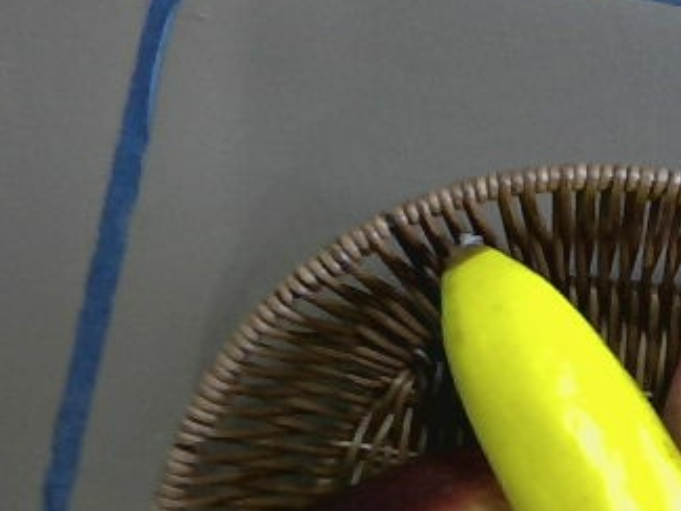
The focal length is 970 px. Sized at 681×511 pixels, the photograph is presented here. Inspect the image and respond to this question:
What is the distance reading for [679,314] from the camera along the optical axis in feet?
0.902

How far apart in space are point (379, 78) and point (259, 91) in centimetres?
3.7

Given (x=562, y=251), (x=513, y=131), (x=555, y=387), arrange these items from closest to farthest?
(x=555, y=387) → (x=562, y=251) → (x=513, y=131)

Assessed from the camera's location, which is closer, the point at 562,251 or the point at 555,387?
the point at 555,387

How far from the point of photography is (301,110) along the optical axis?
29.8 cm

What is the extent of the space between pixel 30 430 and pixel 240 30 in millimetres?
142

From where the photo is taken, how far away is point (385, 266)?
0.877 feet

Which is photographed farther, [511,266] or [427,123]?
[427,123]

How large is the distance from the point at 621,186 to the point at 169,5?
0.151 metres

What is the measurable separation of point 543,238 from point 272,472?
10.3cm

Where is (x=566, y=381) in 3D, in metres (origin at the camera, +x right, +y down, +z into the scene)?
(0.051, 0.029, 0.219)

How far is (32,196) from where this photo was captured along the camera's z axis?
0.316m

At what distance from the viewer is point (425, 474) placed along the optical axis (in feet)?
0.829

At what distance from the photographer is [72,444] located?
321 mm

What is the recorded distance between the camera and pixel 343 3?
11.55 inches

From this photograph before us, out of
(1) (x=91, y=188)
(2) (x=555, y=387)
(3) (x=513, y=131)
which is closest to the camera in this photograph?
(2) (x=555, y=387)

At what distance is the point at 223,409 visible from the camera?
267 mm

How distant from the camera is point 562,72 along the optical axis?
11.16 inches

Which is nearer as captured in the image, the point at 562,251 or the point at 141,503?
the point at 562,251

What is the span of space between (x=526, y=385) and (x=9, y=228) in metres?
0.179

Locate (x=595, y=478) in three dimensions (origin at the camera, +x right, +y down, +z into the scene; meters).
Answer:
(0.056, 0.049, 0.210)

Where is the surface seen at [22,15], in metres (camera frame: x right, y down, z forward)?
(-0.098, -0.075, 0.312)

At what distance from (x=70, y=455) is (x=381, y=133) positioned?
5.56 inches
